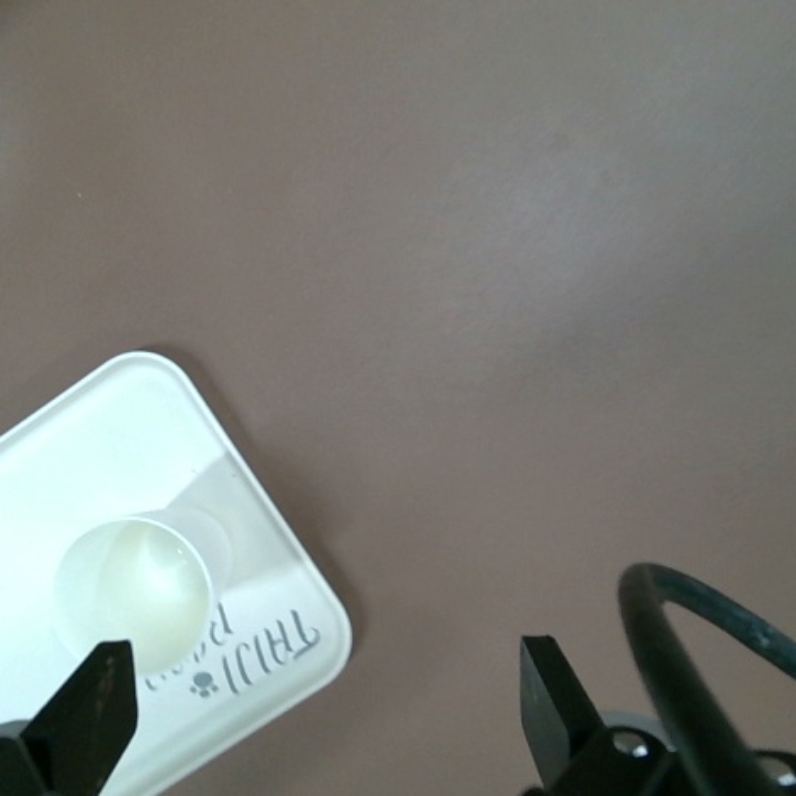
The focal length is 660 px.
- Give the horizontal offset in the image from the fingertips to the cup seen at (141, 580).
A: 10.9cm to the left
B: 10.9cm to the right
- A
- How far forward must the end effector still travel before its fingertips draw level with the cup seen at (141, 580)?
A: 17.9cm
B: 8.3cm
- A
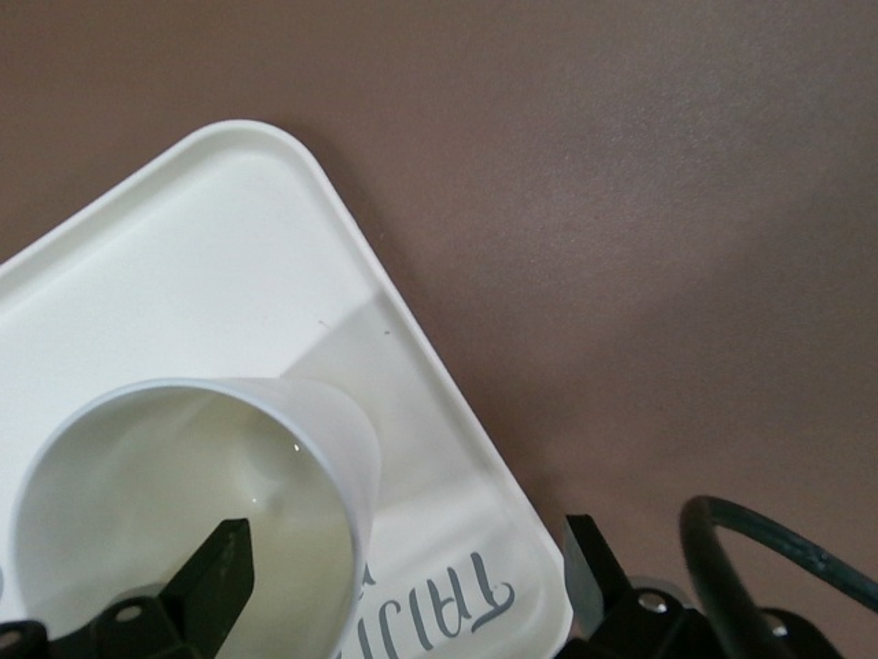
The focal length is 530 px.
- Give the horizontal offset in the image from the fingertips to the tray seen at (224, 261).
A: 6.8cm to the right
B: 6.8cm to the left
- B
- How far forward must the end effector still travel before its fingertips draw level with the tray seen at (224, 261)?
A: 3.9cm
B: 5.6cm
- A
